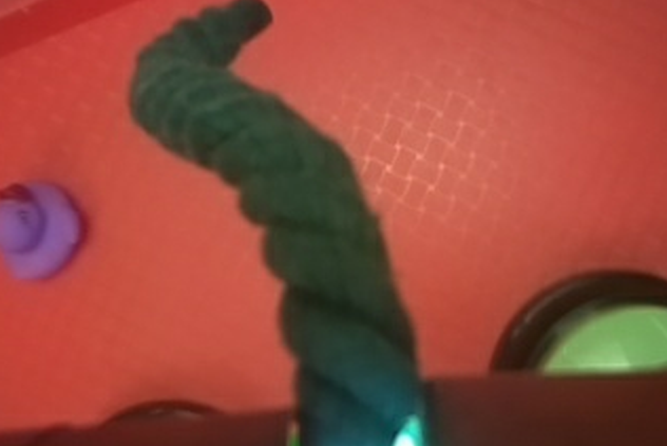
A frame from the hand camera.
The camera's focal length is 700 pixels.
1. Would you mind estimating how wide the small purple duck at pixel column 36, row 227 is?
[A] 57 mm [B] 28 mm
[B] 28 mm
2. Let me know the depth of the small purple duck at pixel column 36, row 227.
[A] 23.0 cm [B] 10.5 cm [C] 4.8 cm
[A] 23.0 cm
